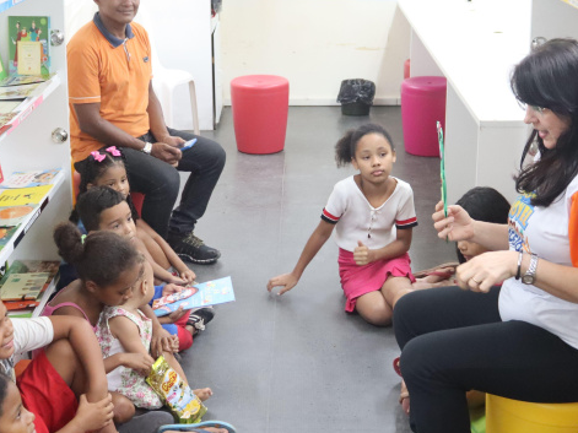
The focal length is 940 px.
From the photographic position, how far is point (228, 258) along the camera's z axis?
430 centimetres

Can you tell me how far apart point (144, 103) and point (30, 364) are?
1.83 m

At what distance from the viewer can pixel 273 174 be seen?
18.0 ft

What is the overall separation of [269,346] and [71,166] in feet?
3.62

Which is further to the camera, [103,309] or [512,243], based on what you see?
[103,309]

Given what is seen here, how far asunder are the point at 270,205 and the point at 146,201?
41.5 inches

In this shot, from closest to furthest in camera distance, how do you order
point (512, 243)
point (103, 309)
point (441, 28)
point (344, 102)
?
point (512, 243), point (103, 309), point (441, 28), point (344, 102)

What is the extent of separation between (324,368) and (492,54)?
86.6 inches

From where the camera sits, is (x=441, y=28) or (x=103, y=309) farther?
(x=441, y=28)

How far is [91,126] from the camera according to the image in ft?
12.9

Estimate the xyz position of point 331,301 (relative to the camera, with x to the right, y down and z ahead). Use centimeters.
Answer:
(18, 35, 386)

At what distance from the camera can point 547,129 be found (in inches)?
86.6

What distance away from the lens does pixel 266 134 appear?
5844 mm

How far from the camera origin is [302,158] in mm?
5814

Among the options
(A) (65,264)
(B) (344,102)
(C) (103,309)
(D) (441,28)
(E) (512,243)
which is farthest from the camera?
(B) (344,102)

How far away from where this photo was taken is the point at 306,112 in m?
7.00

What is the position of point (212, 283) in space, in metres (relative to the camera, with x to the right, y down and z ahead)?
(-0.29, 0.26, 3.64)

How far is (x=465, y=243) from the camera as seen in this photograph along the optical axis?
268 centimetres

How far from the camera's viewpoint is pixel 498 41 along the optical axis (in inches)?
205

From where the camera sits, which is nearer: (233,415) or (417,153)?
(233,415)

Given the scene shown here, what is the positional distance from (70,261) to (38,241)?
0.69 meters

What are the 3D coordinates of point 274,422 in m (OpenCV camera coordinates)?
(-0.05, 0.65, 2.96)

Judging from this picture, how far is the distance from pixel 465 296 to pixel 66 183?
1791 millimetres
